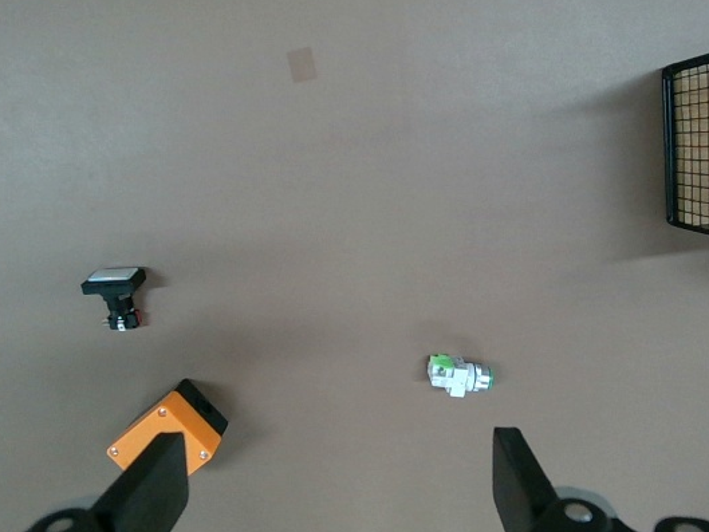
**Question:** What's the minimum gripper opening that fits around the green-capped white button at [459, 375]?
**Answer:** 3.9 centimetres

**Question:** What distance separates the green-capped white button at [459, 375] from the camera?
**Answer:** 51.6 centimetres

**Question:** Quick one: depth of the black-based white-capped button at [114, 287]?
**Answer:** 49.2 centimetres

